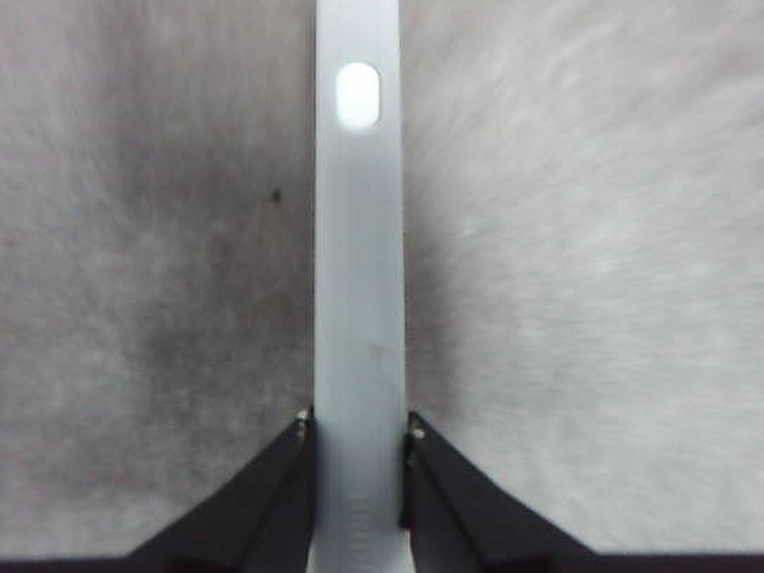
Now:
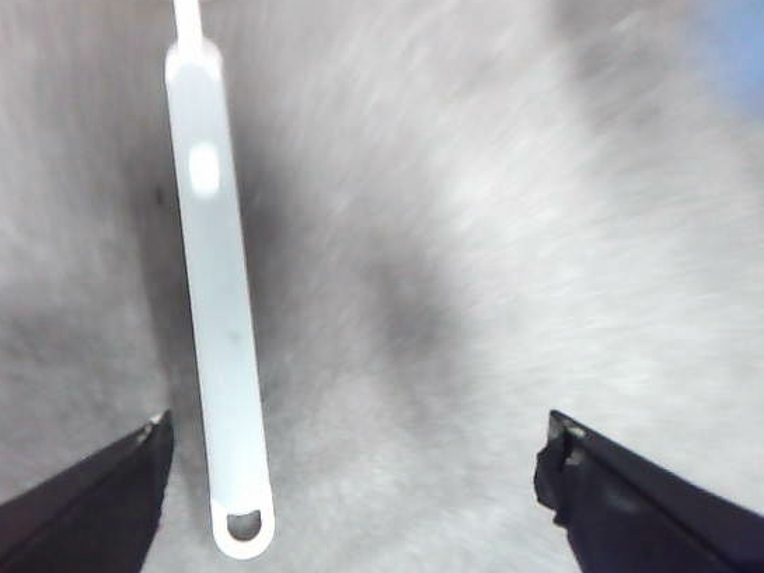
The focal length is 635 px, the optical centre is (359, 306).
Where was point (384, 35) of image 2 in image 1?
[535, 53]
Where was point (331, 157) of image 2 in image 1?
[462, 177]
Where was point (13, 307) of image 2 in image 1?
[109, 294]
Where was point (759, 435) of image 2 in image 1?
out of view
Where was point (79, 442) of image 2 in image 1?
[155, 451]
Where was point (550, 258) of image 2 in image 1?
[695, 320]
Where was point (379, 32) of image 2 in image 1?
[529, 50]
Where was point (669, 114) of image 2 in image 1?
out of view
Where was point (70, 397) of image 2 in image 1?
[154, 400]
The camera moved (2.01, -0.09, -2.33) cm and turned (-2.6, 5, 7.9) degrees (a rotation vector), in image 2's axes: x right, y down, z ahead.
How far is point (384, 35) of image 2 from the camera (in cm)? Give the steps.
In image 1: (535, 53)
Lens distortion: small
With the camera's turn undone = (535, 53) rotated by (2.6, -5, -7.9) degrees = (441, 6)
Disparity in x = 441 − 384 = 57 px
Pixels from centre = 441 − 359 = 82 px
Depth = (focal length × move right − pixels from centre × move ahead) ÷ disparity = (635 × 2.01 − 82 × (-2.33)) ÷ 57 = (1276.35 − (-191.06)) ÷ 57 = 1467.41 ÷ 57 = 25.7 cm
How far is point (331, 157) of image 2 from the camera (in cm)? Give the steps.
In image 1: (462, 177)
Lens distortion: small
With the camera's turn undone = (462, 177) rotated by (2.6, -5, -7.9) degrees = (386, 139)
Disparity in x = 386 − 331 = 55 px
Pixels from centre = 386 − 359 = 27 px
Depth = (focal length × move right − pixels from centre × move ahead) ÷ disparity = (635 × 2.01 − 27 × (-2.33)) ÷ 55 = (1276.35 − (-62.91)) ÷ 55 = 1339.26 ÷ 55 = 24.4 cm
